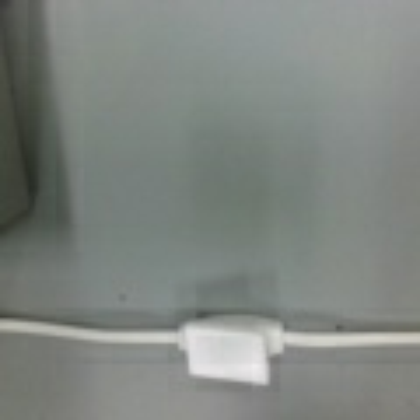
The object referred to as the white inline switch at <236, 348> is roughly 2.0 inches long.
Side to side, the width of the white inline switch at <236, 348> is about 1.3 inches.
